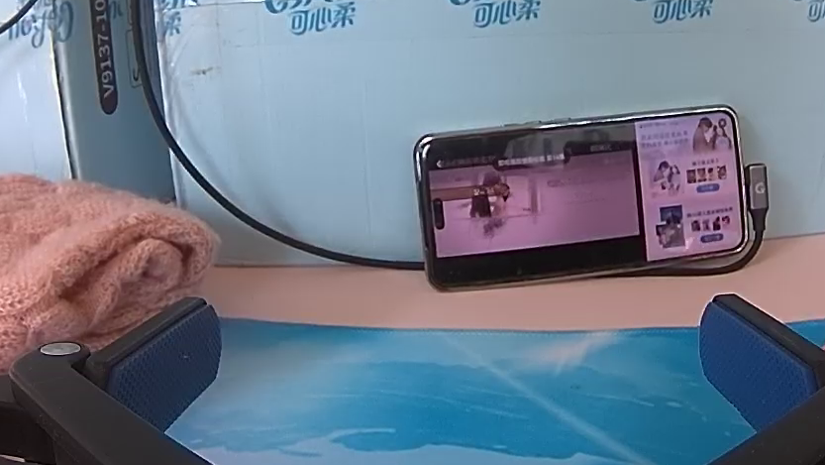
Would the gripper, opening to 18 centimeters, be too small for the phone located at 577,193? Nope.
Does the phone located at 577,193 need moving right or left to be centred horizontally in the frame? left
